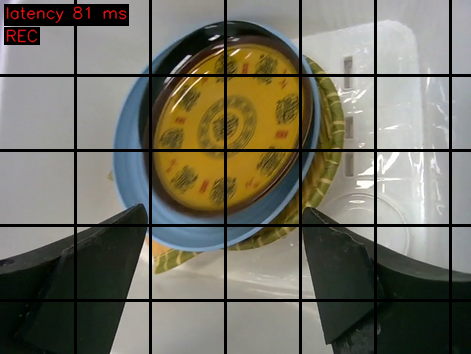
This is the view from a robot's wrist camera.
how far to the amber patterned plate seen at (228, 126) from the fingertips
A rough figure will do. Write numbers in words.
four inches
